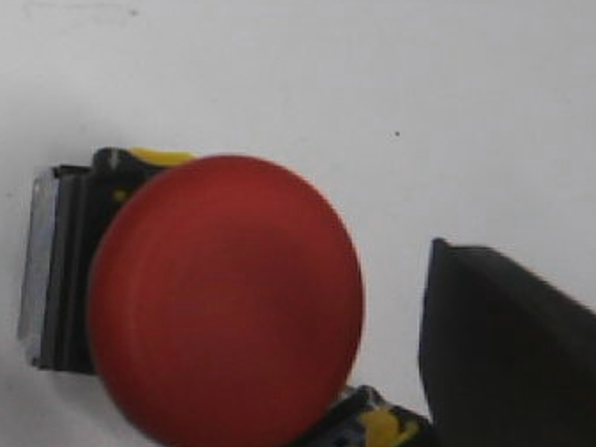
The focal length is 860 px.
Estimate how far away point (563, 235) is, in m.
0.226
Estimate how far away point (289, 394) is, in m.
0.115
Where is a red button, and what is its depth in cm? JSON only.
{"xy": [229, 281], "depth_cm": 11.4}
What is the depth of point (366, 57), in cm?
21.2
